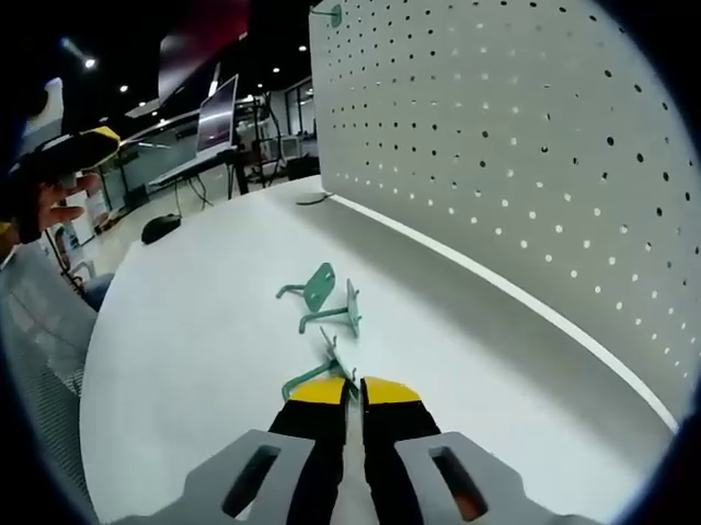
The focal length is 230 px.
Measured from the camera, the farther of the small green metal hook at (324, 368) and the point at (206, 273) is the point at (206, 273).
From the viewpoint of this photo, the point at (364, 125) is 0.245 meters away.
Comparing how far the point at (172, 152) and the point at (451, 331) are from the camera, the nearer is the point at (451, 331).
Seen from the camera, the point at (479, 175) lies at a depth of 0.160 meters.
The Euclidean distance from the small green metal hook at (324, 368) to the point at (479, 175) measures 0.186 meters.
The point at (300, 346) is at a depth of 0.147 meters.
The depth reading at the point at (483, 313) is 0.159 meters.
